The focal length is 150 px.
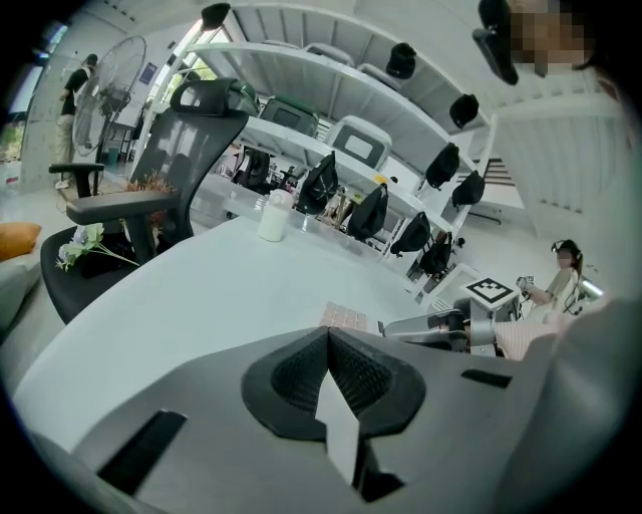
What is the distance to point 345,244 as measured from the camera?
0.902 metres

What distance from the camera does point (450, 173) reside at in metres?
0.544

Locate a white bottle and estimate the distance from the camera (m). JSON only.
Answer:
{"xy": [273, 217], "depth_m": 0.372}

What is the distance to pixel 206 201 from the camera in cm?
57.3

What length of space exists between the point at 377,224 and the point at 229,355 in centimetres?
66.2

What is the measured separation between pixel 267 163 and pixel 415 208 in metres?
1.359

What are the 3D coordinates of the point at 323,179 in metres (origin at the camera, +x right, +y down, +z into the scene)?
(-0.004, -0.303, 0.553)

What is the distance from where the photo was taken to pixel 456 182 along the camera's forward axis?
104.3 centimetres

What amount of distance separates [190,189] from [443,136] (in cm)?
115.0

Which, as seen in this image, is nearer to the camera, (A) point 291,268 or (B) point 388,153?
(A) point 291,268

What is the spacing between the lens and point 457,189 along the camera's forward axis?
62.6 cm

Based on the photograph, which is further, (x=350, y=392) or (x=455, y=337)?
(x=455, y=337)

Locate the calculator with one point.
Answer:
[345,317]

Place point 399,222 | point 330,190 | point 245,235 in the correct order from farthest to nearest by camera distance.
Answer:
point 399,222 > point 330,190 > point 245,235

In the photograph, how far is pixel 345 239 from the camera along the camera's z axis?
104.9cm

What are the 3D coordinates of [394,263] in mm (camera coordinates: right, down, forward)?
(600, 56, 1229)

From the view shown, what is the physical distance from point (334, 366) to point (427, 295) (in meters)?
1.132

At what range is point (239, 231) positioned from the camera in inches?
14.37

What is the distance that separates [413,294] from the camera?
90.2 centimetres
